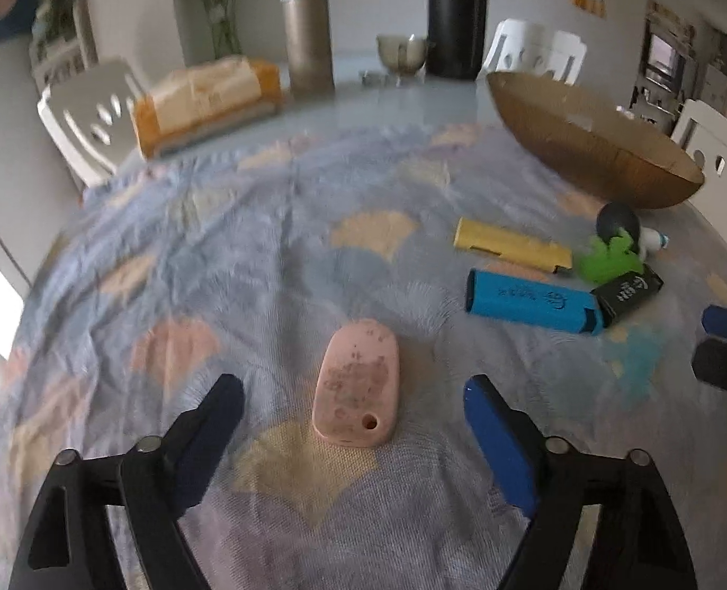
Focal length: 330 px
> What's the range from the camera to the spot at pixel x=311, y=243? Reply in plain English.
I'd estimate 200 millimetres.
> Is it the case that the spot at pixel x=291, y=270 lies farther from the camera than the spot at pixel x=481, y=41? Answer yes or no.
No.
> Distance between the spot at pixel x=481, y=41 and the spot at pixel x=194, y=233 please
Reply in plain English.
I'd say 605 millimetres.
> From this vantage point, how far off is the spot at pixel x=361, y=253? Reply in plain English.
Estimated at 194 millimetres.
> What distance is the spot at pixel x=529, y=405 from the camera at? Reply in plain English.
It's about 130 millimetres away.
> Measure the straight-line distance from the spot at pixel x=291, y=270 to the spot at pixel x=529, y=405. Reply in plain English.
My estimate is 146 millimetres.
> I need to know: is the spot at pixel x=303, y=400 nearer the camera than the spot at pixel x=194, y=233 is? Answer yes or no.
Yes.
